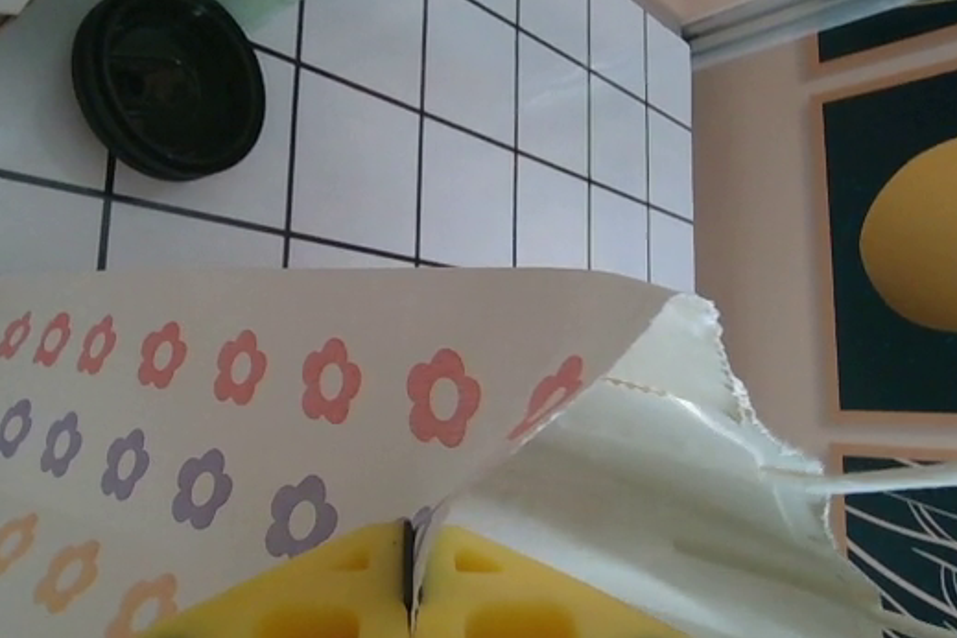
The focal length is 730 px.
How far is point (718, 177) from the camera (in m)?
0.798
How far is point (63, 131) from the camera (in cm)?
32.3
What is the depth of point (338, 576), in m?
0.077
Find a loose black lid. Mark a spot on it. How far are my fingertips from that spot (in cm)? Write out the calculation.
Where the fingertips would meet: pixel (413, 561), depth ≈ 9.4 cm
Loose black lid: pixel (170, 76), depth ≈ 34.6 cm
Forward = object depth - fingertip depth = 34.6 - 9.4 = 25.2 cm
Right of the fingertips ≈ -11.2 cm
Down from the fingertips ≈ -13.8 cm
Total distance = √(forward² + right² + down²) = √(25.2² + (-11.2)² + (-13.8)²) = 30.8 cm
